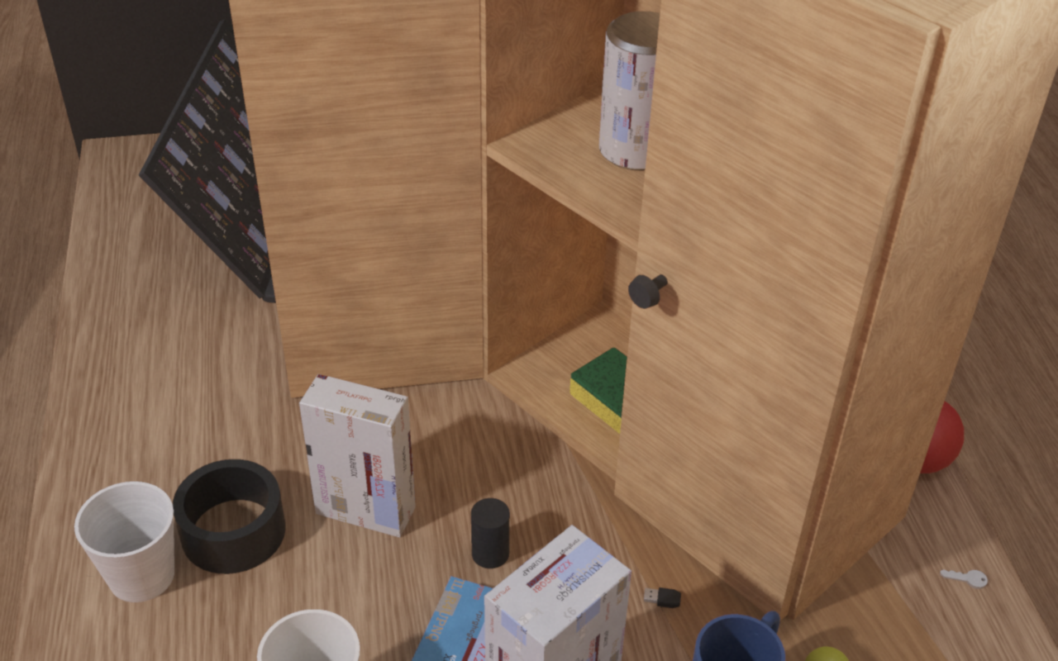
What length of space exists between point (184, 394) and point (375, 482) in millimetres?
288

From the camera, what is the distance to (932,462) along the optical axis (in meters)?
1.239

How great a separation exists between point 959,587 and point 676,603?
261 mm

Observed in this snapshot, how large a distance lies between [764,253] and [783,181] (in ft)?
0.219

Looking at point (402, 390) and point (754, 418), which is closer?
point (754, 418)

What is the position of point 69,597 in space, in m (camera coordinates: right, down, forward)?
(-0.408, 0.237, 1.156)

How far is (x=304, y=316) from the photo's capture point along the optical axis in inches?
49.74

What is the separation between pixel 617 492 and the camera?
1242 mm

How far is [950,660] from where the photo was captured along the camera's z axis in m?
1.124

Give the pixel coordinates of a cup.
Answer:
[127,530]

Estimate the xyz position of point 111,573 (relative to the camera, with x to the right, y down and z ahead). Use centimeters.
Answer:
(-35.7, 20.8, 111.4)

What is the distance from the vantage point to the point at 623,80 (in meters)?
1.071

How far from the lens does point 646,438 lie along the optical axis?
1160 millimetres

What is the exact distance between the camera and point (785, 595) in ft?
3.667

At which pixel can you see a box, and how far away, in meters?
(359, 454), 1.146 meters

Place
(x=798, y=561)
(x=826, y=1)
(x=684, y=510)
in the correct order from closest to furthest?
1. (x=826, y=1)
2. (x=798, y=561)
3. (x=684, y=510)

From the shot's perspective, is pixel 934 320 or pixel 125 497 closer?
pixel 934 320

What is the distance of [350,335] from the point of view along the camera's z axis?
4.229 ft

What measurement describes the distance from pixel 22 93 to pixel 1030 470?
2626 millimetres
